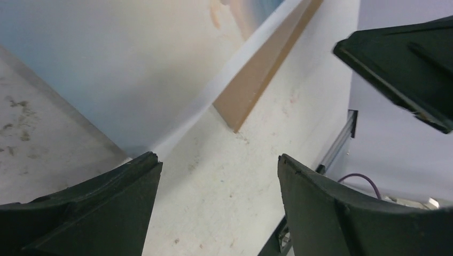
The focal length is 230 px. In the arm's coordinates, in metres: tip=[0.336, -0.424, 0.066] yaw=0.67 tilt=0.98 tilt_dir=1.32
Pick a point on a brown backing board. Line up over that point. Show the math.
Brown backing board: pixel (235, 102)
Where the gripper would land: (173, 139)
Error right in the image: about 0.071 m
Error up in the image: about 0.017 m
Image right, in the arm's axes = (cos(yaw), sin(yaw)) = (cos(0.67), sin(0.67)) = (0.784, 0.621)
Image up, in the arm's axes = (-sin(yaw), cos(yaw)) = (-0.621, 0.784)
Move = error right * image right + error up * image up = 0.071 * (0.784, 0.621) + 0.017 * (-0.621, 0.784) = (0.045, 0.057) m
Goal = tip + move = (0.336, -0.424) + (0.045, 0.057) = (0.381, -0.367) m
Length of the move = sqrt(0.045^2 + 0.057^2) = 0.073 m
Lined up before moving (within 0.02 m)? 0.073 >= 0.02, so no
